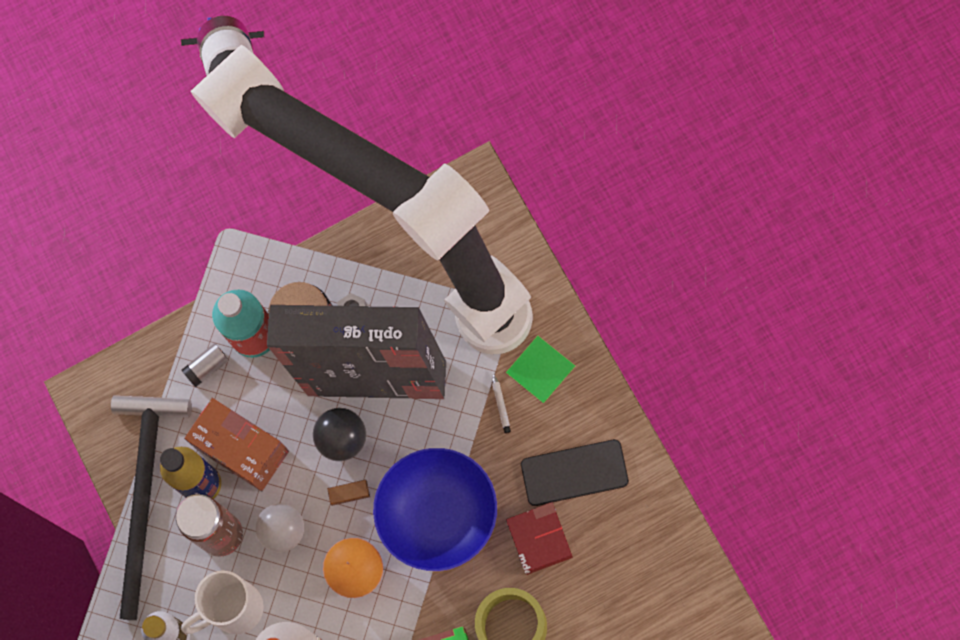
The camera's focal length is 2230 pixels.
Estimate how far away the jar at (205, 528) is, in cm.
290.9
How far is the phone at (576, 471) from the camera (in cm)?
306.1
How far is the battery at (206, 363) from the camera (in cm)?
311.2
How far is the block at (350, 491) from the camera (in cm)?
306.6
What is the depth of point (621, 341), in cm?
399.3
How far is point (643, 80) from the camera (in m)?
4.118
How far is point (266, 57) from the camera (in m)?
4.212
